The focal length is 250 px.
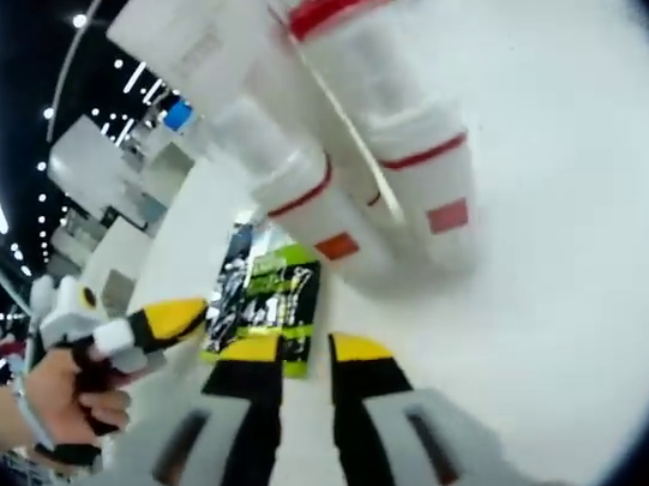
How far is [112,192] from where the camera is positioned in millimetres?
2914

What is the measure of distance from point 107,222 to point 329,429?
484.3 centimetres

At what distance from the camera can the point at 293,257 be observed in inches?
7.09

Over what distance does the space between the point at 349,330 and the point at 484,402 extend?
0.273ft

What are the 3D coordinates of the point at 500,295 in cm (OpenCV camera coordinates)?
(8.4, 2.7, 9.7)

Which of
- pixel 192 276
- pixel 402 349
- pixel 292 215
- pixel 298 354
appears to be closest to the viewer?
pixel 292 215

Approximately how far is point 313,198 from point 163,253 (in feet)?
1.319

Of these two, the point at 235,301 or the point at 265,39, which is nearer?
the point at 265,39

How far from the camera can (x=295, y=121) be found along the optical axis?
72 mm

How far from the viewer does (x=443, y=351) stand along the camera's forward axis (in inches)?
3.97

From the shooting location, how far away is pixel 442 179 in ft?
0.213

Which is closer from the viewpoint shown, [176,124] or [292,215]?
[292,215]

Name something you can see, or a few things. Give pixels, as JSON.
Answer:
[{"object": "clear organizer", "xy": [282, 94]}]

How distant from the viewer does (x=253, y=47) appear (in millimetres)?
65

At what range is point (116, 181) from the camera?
295.4 centimetres

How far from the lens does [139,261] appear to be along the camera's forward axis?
1514 mm

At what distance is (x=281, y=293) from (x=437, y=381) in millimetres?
114

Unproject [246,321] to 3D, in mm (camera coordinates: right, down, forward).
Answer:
(-56, 58, 173)
